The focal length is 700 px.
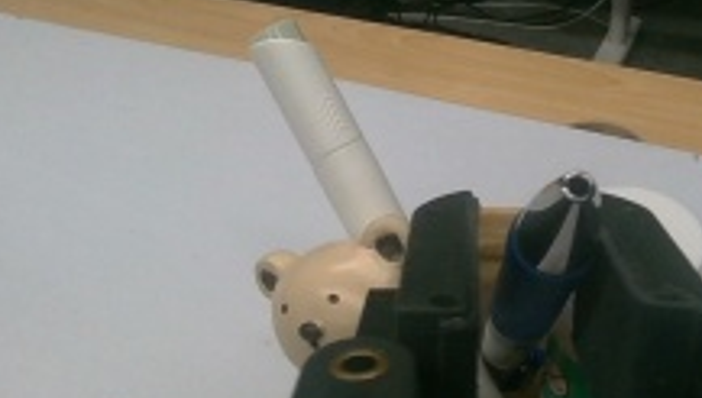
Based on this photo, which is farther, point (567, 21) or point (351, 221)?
point (567, 21)

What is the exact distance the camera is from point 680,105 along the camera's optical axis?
0.349m

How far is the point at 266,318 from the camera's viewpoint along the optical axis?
248 mm

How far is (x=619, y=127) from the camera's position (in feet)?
1.102

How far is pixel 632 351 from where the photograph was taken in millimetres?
71

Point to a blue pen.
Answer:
(538,270)

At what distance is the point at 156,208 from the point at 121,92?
0.327ft

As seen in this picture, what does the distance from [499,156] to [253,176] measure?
107 mm

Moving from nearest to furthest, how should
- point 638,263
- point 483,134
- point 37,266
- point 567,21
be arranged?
point 638,263 → point 37,266 → point 483,134 → point 567,21

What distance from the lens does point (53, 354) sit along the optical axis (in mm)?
249

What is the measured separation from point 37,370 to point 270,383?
7.8 centimetres

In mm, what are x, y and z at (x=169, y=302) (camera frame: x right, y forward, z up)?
(-63, 260, -37)

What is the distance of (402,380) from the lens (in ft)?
0.217

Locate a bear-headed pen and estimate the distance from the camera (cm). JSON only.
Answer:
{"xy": [315, 299], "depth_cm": 10.4}

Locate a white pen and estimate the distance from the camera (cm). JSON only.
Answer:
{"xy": [325, 137], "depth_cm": 13.9}

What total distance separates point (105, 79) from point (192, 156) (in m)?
0.094

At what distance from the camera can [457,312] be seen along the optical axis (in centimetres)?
7.3

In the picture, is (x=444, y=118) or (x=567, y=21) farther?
(x=567, y=21)

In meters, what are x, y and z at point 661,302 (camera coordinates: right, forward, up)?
(0.032, 0.069, -0.011)

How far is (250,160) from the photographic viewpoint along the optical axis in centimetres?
32.1
